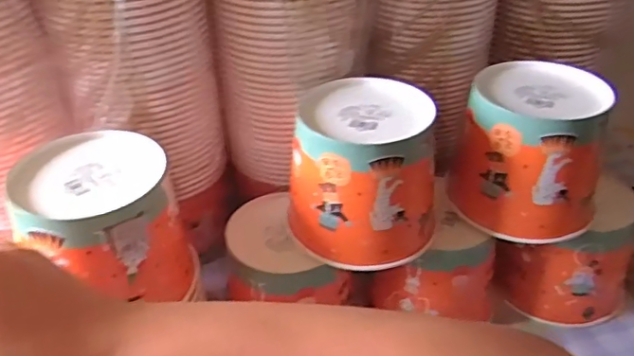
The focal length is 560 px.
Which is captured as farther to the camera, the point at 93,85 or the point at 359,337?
the point at 93,85

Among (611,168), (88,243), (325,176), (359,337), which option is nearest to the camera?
(359,337)

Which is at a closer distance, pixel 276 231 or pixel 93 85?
pixel 93 85

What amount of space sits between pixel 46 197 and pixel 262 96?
242 mm

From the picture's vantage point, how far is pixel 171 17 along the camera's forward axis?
21.61 inches

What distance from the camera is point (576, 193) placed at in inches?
22.22

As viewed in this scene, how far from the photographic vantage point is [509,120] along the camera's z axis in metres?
0.531

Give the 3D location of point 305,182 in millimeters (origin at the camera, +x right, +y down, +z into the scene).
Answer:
(-11, 4, 540)

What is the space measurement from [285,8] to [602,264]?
450mm

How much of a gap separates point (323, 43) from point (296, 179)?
144 mm

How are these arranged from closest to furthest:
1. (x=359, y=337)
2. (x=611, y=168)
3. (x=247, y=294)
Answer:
(x=359, y=337) < (x=247, y=294) < (x=611, y=168)

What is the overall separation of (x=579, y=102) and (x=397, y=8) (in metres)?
0.208

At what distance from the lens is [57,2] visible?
0.506 metres

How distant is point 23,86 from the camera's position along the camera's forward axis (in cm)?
54.8

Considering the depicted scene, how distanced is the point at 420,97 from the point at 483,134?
0.077 m

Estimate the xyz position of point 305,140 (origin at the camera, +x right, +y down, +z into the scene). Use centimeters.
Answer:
(-1.1, -3.5, 51.8)

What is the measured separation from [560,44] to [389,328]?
21.04 inches

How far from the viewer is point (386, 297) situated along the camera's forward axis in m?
0.640

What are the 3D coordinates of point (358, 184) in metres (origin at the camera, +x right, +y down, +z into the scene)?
(0.038, 0.006, 0.504)

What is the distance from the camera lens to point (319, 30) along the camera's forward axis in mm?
568

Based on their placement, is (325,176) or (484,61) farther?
(484,61)

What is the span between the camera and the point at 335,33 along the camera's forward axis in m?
0.574

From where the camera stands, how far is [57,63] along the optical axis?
0.567 m
